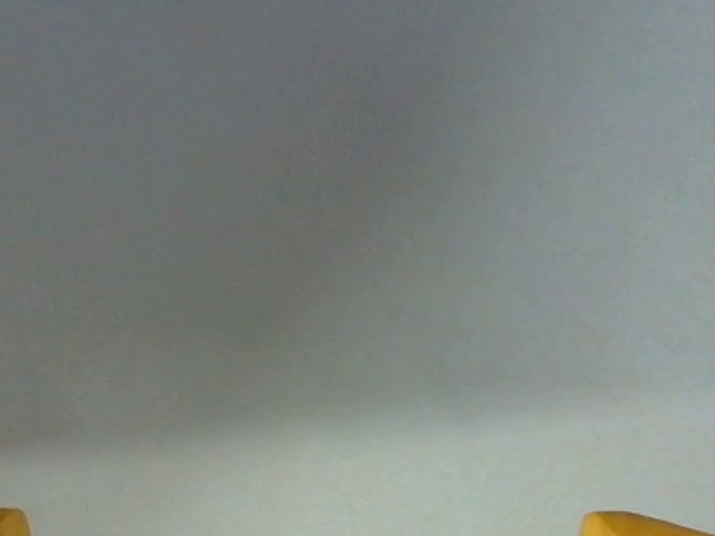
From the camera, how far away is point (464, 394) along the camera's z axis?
11.9 cm

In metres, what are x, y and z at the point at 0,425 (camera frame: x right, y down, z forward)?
(-0.053, 0.024, 0.108)

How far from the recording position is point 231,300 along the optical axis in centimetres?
10.9

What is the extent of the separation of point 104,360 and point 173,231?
22mm

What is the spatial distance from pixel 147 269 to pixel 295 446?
0.117 feet

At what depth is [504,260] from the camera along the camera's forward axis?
11.4 centimetres

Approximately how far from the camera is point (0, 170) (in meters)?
0.099

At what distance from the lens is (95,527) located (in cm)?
11.5

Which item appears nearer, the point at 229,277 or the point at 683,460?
the point at 229,277

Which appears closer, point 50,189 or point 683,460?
point 50,189

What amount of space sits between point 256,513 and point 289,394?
21 mm

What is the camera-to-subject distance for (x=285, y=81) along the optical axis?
0.102 metres

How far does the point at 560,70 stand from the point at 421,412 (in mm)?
54

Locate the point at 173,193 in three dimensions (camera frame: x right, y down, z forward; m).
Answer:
(-0.026, -0.010, 0.103)

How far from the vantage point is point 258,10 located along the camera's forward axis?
9.9cm

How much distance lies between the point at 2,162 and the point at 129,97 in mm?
19

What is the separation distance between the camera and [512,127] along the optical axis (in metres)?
0.108

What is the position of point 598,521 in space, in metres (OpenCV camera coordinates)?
(0.028, 0.030, 0.091)

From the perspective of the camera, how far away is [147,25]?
0.097m
